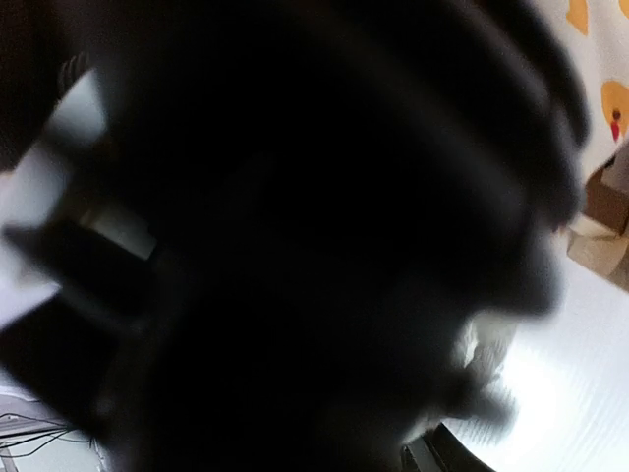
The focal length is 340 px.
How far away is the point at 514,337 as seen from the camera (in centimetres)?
14.9

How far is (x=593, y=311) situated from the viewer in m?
0.122

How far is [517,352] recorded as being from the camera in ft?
0.481

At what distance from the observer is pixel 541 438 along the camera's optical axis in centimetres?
13.2

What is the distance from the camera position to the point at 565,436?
0.404 ft

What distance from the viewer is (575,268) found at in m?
0.129

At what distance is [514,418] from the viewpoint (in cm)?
14.4

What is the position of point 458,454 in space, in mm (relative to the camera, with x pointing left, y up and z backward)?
(-32, -47, -57)

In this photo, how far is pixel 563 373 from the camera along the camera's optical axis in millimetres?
129

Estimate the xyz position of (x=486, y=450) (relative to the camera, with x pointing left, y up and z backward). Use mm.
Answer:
(-104, -125, -151)

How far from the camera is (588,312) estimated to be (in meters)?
0.124

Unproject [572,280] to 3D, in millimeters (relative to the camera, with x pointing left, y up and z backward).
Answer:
(-130, -22, -130)
